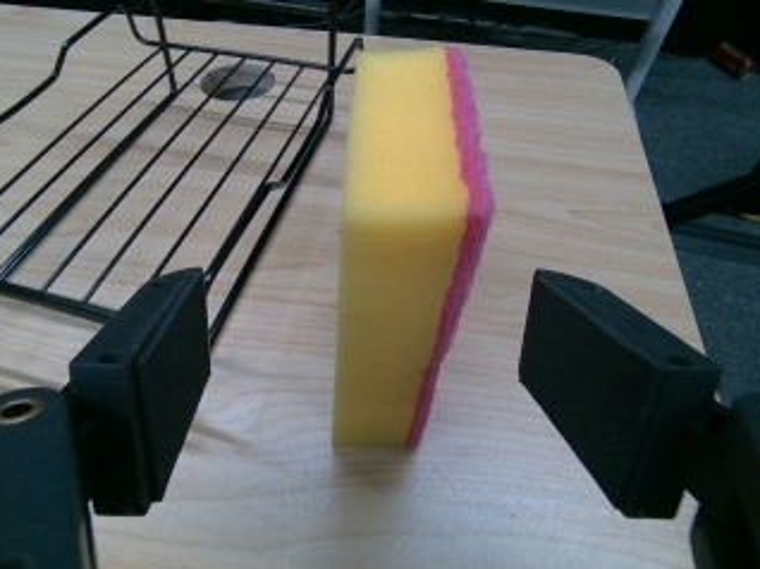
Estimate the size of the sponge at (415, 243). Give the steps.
True size ≈ 12.7 cm
Opposite edges: (406, 449), (425, 47)
Size in pixels = √((425 − 406)² + (449 − 47)²) = 402 px
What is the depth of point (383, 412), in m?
0.16
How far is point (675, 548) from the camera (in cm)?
16.2
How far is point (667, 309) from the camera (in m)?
0.22
